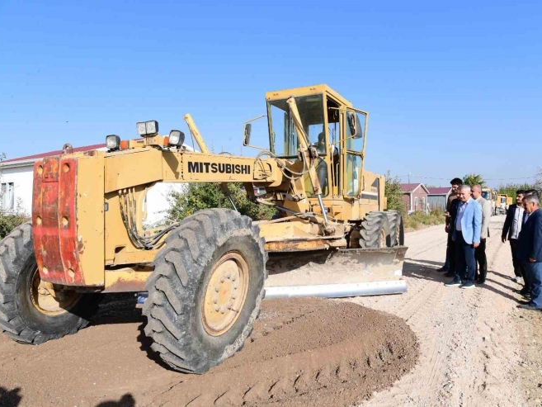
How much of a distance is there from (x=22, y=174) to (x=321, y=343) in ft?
56.8

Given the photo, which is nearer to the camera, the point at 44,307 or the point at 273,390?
the point at 273,390

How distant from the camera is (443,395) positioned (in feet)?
11.0

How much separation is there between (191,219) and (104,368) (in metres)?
1.42

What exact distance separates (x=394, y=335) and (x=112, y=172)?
317 cm

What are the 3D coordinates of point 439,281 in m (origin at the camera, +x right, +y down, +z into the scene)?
(3.04, 1.40, 7.93)

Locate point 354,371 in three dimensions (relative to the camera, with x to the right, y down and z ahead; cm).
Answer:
(71, 143, 375)

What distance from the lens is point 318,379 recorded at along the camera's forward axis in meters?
3.58

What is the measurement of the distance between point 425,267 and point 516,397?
6463 mm

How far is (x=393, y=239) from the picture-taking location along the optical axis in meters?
8.20

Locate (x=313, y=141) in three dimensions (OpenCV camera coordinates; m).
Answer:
(0.69, -1.01, 7.23)

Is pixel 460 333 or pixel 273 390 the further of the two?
pixel 460 333

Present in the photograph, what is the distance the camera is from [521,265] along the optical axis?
288 inches

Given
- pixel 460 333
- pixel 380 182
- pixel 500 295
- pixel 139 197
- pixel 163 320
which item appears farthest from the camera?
pixel 380 182

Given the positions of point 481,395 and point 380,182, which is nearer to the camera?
point 481,395

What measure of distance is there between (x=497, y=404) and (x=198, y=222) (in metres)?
2.64

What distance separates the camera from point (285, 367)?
3.71m

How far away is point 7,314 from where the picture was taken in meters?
3.95

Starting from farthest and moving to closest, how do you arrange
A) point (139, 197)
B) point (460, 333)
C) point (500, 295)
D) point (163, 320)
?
point (500, 295) > point (460, 333) > point (139, 197) > point (163, 320)

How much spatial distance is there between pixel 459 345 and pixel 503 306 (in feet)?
6.97

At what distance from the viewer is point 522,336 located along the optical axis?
16.0ft

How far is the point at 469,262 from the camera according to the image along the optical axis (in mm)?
7213

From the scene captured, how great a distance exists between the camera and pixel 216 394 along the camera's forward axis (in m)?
3.30
